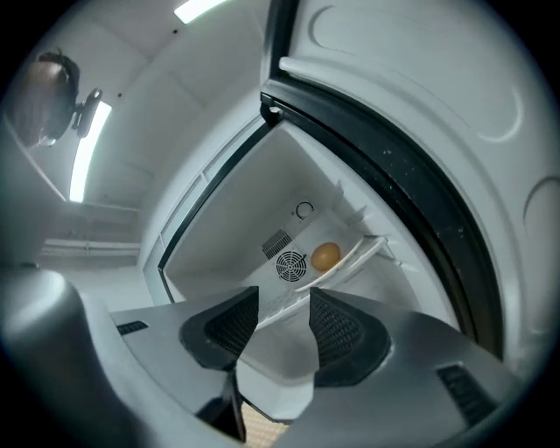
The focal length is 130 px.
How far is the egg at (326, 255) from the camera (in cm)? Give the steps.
Physical size ≈ 5.3 cm
Endpoints: (311, 265), (339, 248)
Apparent size = √((339 − 311)² + (265 − 248)²) = 33 px
Distance = focal length × physical size / apparent size = 130 × 5.3 / 33 = 20.9 cm
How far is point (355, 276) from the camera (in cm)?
28.1
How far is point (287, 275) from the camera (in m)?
0.328
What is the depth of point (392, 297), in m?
0.240
